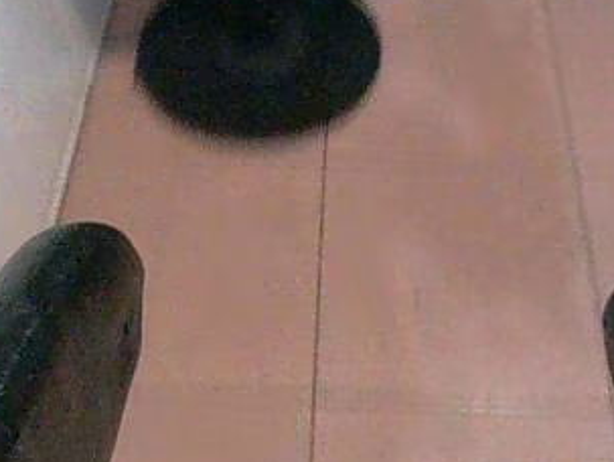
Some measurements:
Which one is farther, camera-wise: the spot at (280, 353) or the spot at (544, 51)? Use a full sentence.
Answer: Of the spot at (280, 353) and the spot at (544, 51), the one sitting further away is the spot at (544, 51).
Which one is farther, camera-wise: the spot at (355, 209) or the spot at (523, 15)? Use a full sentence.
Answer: Of the spot at (355, 209) and the spot at (523, 15), the one sitting further away is the spot at (523, 15).
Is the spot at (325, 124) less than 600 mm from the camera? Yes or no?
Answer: No.
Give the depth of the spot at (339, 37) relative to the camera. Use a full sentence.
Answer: The picture puts the spot at (339, 37) at a depth of 959 mm.
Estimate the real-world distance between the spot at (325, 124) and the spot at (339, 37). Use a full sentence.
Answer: The direct distance between the spot at (325, 124) and the spot at (339, 37) works out to 119 mm.
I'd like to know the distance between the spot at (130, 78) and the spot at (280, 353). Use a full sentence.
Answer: Taking depth into account, the spot at (130, 78) and the spot at (280, 353) are 371 mm apart.
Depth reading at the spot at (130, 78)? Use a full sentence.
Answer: From the viewpoint of this photo, the spot at (130, 78) is 945 mm away.
